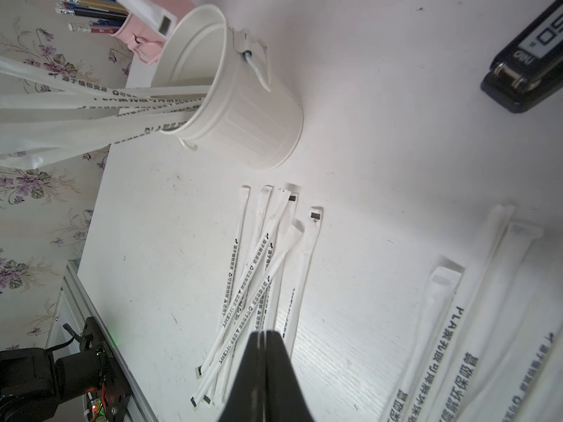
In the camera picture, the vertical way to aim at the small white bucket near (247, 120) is up.
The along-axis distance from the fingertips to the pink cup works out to 28.0 centimetres.
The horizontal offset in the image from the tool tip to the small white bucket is 1.2 centimetres to the left.
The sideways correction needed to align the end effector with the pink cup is 14.8 centimetres to the left.
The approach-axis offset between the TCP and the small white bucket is 13.6 centimetres.
